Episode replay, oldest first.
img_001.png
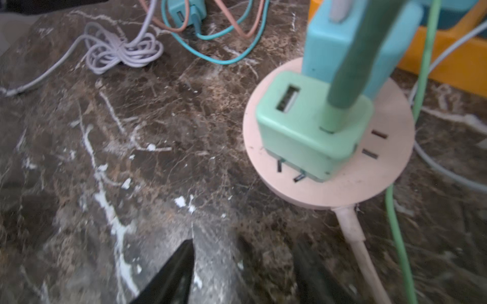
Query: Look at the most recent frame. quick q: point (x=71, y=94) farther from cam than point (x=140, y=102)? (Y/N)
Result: Y
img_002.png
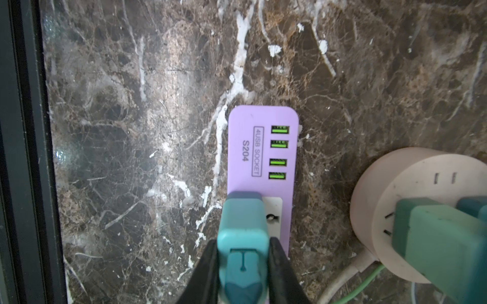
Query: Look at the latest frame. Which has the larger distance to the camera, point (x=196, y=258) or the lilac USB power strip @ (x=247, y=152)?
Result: Farther: point (x=196, y=258)
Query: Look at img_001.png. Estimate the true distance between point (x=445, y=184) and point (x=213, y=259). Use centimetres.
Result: Roughly 16.1 cm in a straight line.
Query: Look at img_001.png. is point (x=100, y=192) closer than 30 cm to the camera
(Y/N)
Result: Y
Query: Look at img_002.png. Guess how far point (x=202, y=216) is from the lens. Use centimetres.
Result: 16.1 cm.
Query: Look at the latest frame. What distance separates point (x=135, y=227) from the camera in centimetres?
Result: Depth: 16.4 cm.
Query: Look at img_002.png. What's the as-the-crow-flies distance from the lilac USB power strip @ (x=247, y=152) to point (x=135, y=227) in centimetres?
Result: My estimate is 13.5 cm.
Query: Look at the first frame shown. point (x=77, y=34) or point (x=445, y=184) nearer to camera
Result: That's point (x=445, y=184).
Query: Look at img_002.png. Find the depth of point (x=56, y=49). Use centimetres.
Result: Roughly 14.0 cm.
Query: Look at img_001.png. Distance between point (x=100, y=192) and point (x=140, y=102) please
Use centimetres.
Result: They're about 9.8 cm apart.
